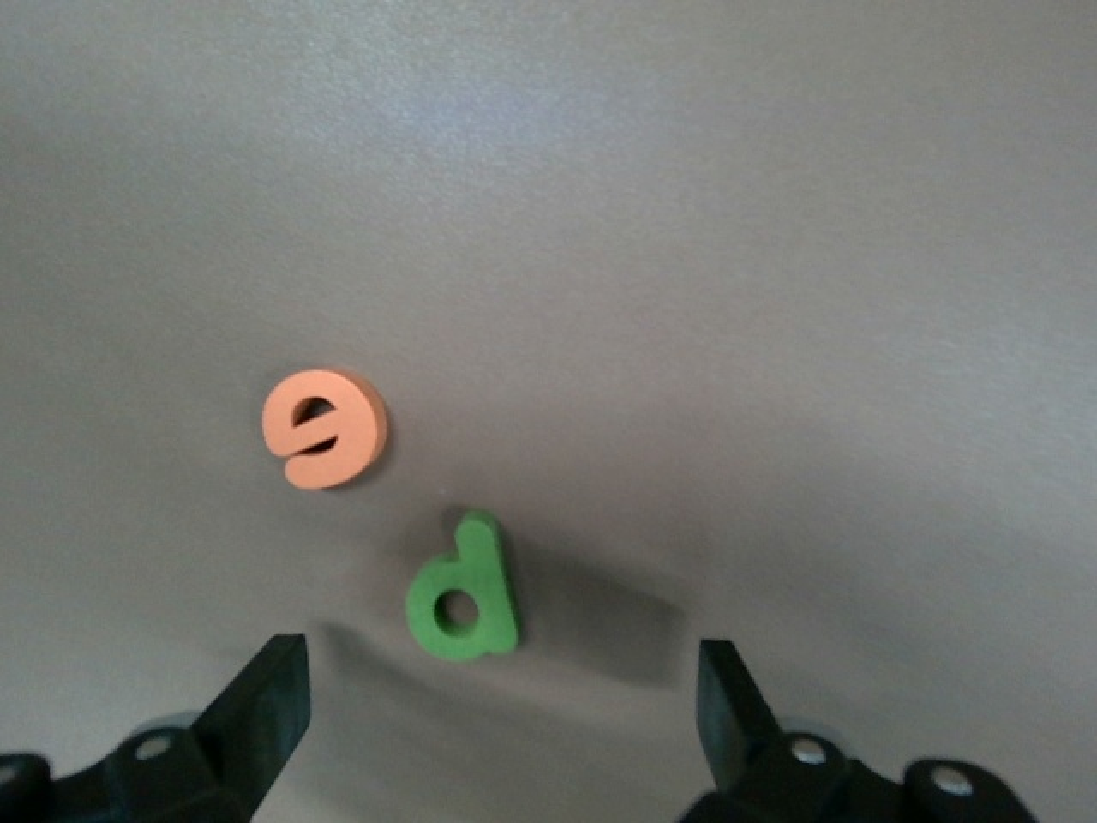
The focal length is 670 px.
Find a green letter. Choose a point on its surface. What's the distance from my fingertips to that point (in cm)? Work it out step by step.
Where the fingertips would meet: at (509, 655), depth ≈ 16.4 cm
Green letter: at (473, 570), depth ≈ 14.8 cm
Forward = object depth - fingertip depth = 14.8 - 16.4 = -1.6 cm
Right of the fingertips ≈ -0.7 cm
Down from the fingertips ≈ -2.5 cm
Straight-line distance = √(forward² + right² + down²) = √((-1.6)² + (-0.7)² + (-2.5)²) = 3.0 cm
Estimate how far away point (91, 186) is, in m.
0.146
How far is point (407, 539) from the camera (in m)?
0.155
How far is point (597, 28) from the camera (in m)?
0.136
